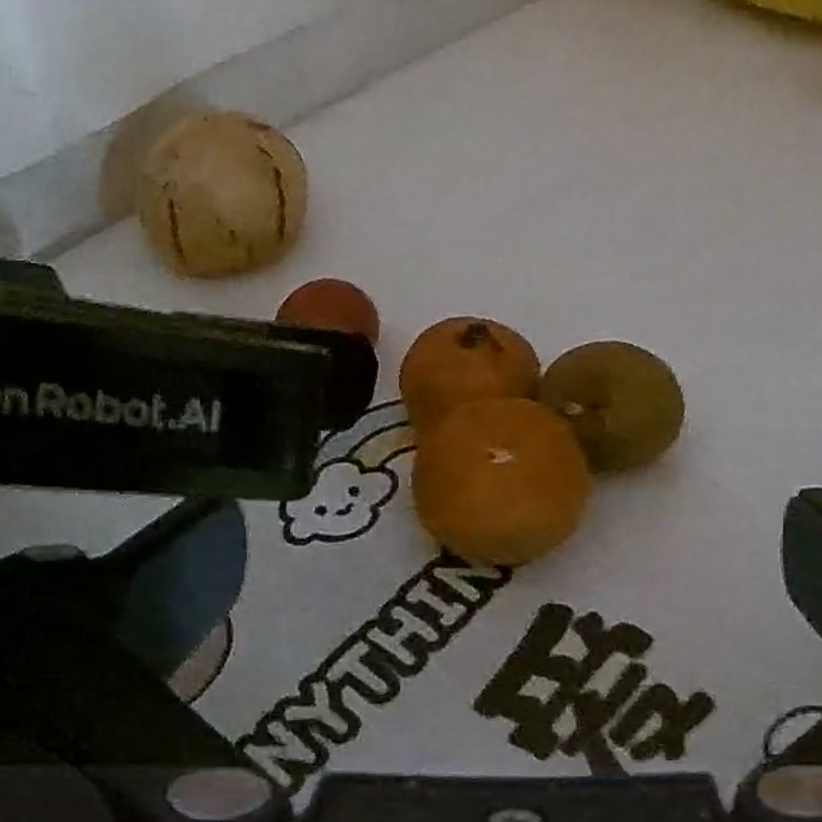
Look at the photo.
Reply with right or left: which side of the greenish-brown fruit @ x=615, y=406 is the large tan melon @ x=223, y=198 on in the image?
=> left
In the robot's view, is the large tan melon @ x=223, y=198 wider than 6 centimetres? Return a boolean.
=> false
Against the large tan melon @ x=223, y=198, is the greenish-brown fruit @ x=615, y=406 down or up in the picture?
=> down
